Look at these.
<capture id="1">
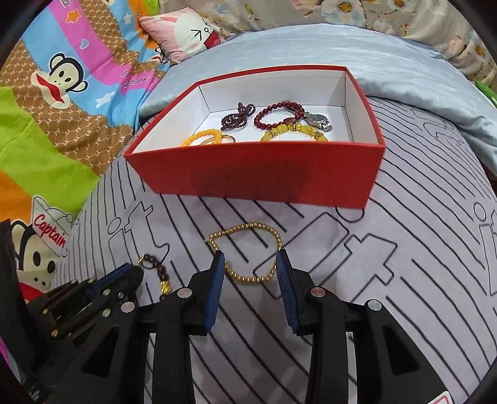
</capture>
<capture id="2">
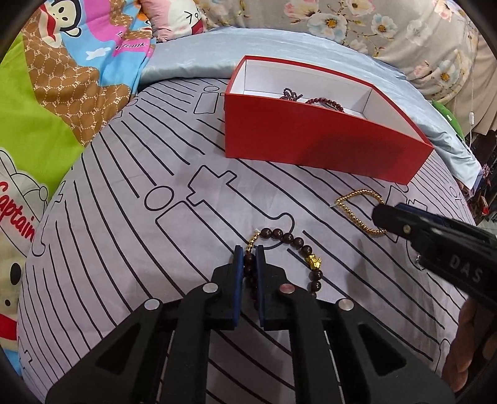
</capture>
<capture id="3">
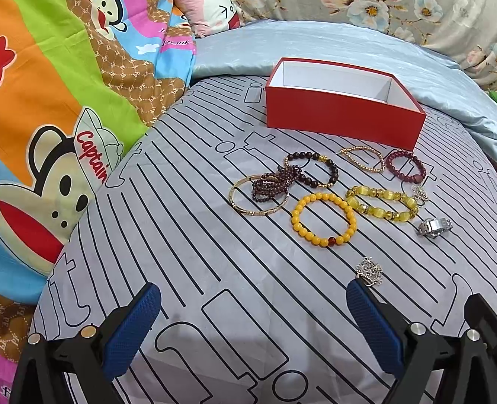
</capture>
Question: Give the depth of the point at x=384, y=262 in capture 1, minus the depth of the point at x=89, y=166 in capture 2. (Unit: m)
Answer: -0.049 metres

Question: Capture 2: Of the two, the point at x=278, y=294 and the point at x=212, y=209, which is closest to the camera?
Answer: the point at x=278, y=294

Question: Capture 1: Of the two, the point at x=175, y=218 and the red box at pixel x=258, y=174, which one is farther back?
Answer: the point at x=175, y=218

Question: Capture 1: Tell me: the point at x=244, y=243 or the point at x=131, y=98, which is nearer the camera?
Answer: the point at x=244, y=243

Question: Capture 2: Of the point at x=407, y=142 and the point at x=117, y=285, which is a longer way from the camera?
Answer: the point at x=407, y=142

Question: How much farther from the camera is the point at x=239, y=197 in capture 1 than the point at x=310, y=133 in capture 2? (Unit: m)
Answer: 0.027 metres

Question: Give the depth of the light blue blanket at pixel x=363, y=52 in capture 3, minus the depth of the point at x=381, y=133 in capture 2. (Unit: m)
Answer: 0.430 metres

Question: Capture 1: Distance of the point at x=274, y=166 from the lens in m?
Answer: around 0.127 metres

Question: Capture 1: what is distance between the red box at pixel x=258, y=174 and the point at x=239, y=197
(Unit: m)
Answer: around 0.042 metres

